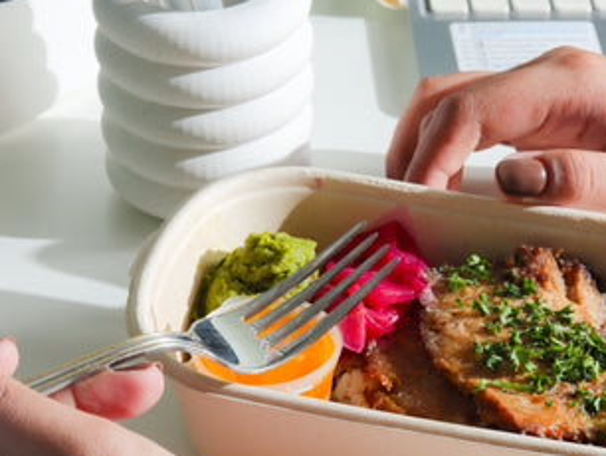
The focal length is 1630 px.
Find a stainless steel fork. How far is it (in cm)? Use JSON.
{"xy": [248, 322], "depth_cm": 52.6}
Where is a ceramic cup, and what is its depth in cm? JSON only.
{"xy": [202, 80], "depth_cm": 58.5}
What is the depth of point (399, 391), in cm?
53.3
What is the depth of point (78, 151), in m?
0.68
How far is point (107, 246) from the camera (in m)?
0.63
